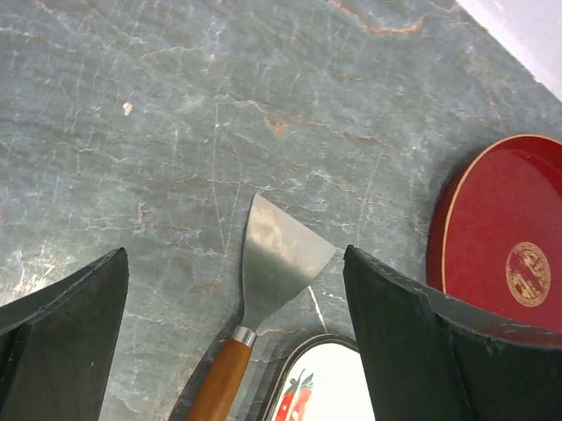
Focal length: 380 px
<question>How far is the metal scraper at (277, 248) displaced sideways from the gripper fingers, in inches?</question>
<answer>right: 1.2 in</answer>
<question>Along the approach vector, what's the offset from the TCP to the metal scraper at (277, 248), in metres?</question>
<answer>0.097 m</answer>
